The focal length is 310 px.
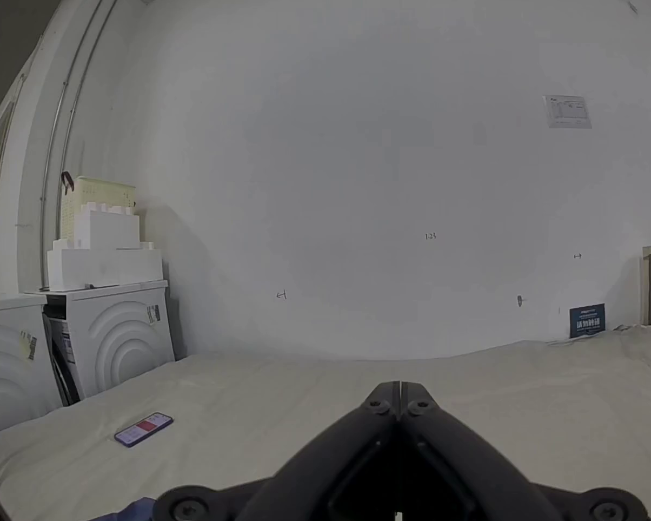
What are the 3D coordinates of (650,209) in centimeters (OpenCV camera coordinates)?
(140.8, -22.5, 79.6)

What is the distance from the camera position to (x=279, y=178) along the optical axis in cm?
133.0

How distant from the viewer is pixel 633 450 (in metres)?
0.267

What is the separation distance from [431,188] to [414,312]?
49.7 cm

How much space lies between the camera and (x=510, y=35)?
98.1 centimetres

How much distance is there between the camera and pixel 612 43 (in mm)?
789

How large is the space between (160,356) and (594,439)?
5.241 ft

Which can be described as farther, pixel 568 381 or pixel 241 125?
pixel 241 125

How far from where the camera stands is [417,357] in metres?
1.154

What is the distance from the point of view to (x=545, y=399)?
553 mm

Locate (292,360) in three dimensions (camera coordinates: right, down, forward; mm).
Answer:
(-148, 406, 1225)

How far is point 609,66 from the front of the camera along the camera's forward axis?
2.679 feet

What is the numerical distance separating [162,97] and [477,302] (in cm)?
207.5

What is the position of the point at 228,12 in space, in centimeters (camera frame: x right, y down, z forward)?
(-70.4, -149.2, 145.8)

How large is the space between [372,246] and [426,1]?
125.5cm

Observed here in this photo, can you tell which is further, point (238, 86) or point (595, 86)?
point (238, 86)

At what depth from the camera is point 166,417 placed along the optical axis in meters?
0.710

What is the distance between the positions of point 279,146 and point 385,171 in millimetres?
504

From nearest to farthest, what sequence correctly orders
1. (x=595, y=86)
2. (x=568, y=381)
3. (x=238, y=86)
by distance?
(x=568, y=381) < (x=595, y=86) < (x=238, y=86)

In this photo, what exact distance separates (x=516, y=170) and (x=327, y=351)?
1089 mm

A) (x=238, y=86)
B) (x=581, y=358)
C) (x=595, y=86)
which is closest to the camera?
(x=581, y=358)

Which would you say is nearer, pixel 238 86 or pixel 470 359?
pixel 470 359

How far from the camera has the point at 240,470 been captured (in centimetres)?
50.2
